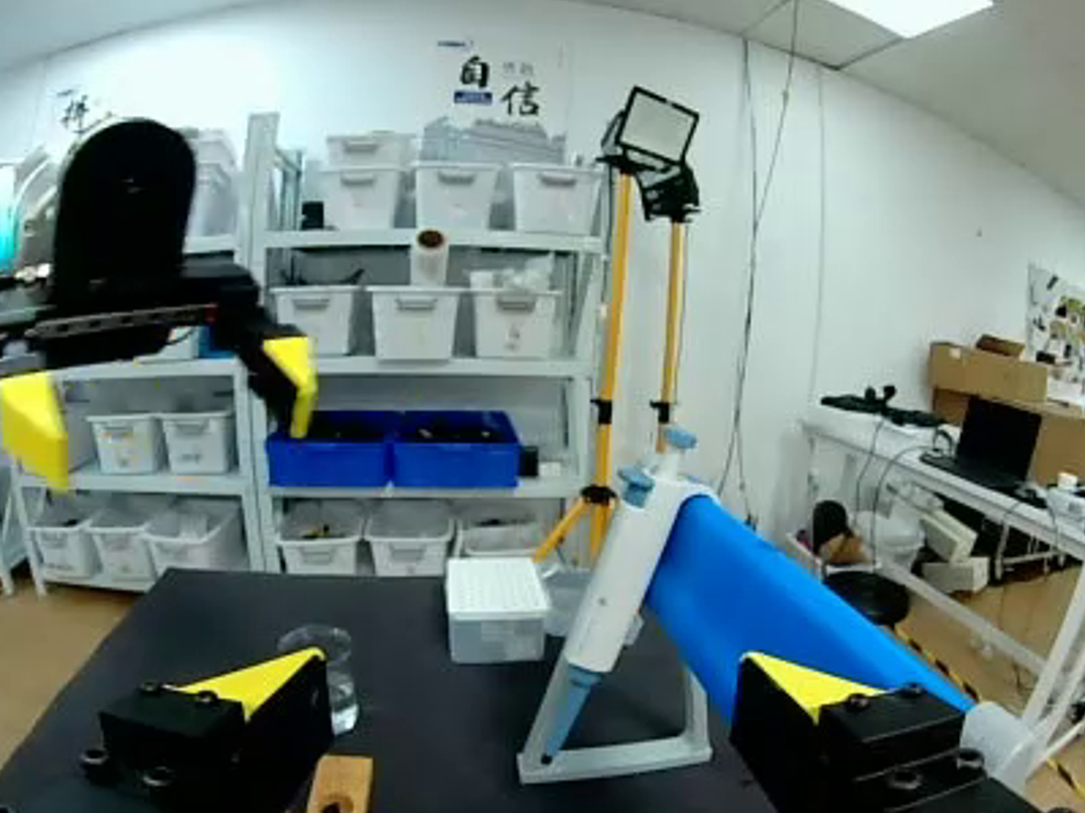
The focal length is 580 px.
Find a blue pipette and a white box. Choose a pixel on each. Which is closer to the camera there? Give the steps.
Blue pipette: pixel (607, 596), depth ≈ 30.4 cm
White box: pixel (501, 613), depth ≈ 57.1 cm
Comparison: 30.4 < 57.1
Closer: blue pipette
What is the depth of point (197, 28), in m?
1.73
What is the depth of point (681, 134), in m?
1.58
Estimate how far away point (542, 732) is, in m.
0.41
